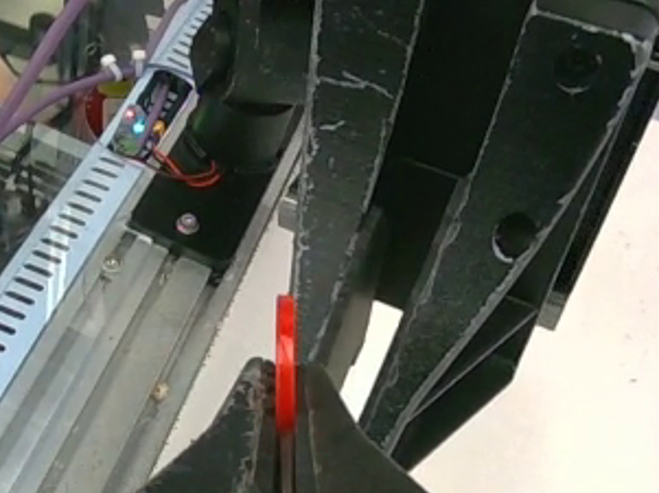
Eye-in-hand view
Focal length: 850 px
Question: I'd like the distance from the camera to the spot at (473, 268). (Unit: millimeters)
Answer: Looks like 166 millimeters.

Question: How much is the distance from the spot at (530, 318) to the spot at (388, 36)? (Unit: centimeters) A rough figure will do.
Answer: 8 centimeters

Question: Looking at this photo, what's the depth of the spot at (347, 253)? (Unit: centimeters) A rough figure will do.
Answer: The spot at (347, 253) sits about 17 centimeters away.

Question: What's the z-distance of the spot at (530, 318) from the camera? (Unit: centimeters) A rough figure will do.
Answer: It's 20 centimeters away.

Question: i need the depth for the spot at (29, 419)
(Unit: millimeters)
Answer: Somewhere near 443 millimeters.

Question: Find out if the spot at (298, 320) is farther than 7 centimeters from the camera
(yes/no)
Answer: Yes

